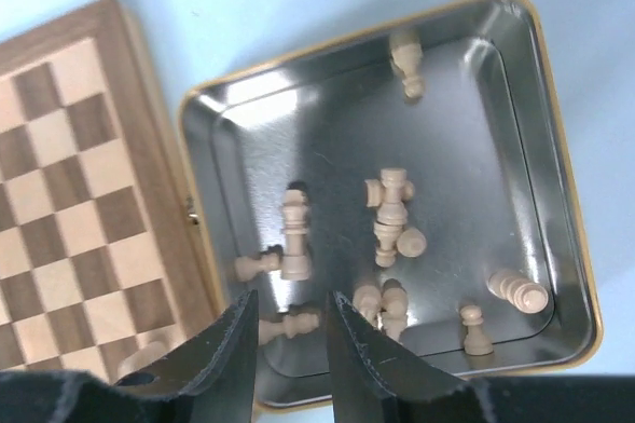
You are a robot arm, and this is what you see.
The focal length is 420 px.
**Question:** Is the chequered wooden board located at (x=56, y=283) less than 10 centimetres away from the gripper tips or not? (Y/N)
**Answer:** N

